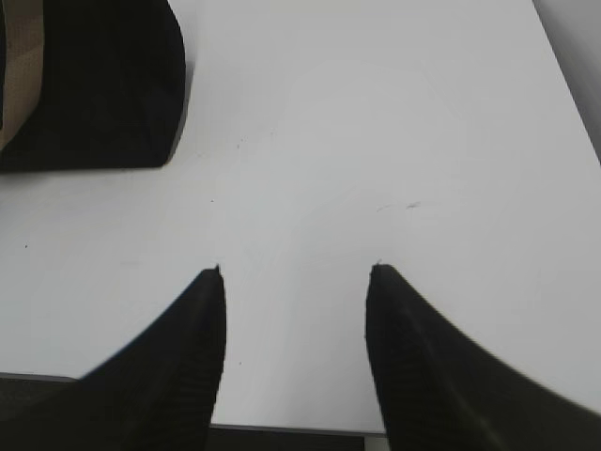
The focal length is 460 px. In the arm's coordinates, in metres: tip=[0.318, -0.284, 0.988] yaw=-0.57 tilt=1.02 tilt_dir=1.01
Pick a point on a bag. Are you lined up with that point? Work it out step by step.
Bag: at (104, 85)
Where the gripper would land if lowered straight down: (299, 431)
Offset right in the image: about -0.136 m
Offset up in the image: about 0.217 m
Image right, in the arm's axes = (cos(yaw), sin(yaw)) = (cos(-0.57), sin(-0.57)) = (0.842, -0.540)
Image up, in the arm's axes = (-sin(yaw), cos(yaw)) = (0.540, 0.842)
Move = offset right * image right + offset up * image up = -0.136 * (0.842, -0.540) + 0.217 * (0.540, 0.842) = (0.003, 0.256) m
Goal = tip + move = (0.318, -0.284) + (0.003, 0.256) = (0.321, -0.028) m
Length of the move = sqrt(0.003^2 + 0.256^2) = 0.256 m
Lined up (within 0.02 m)? 0.256 >= 0.02, so no
